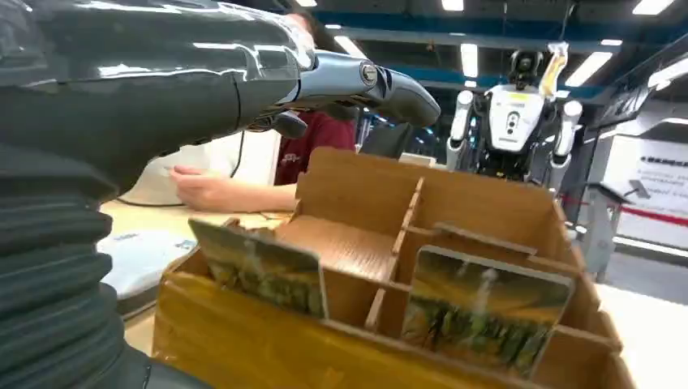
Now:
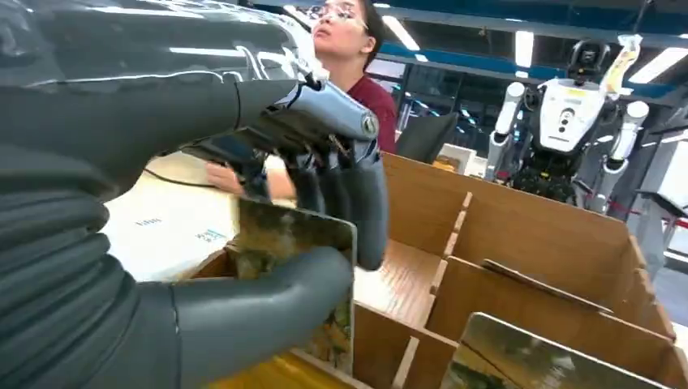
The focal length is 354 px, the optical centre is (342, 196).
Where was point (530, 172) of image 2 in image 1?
[486, 173]
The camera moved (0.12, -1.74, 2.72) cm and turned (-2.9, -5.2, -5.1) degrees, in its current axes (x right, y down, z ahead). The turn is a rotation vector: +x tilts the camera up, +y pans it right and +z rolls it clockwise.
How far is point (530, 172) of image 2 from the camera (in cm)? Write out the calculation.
Match in image 1: (486, 173)
Lens distortion: small
With the camera's turn undone = (486, 173) rotated by (2.9, 5.2, 5.1) degrees = (528, 169)
Shift in y = 169 − 172 = -3 px, too small to triangulate
Depth ≈ 182.4 cm
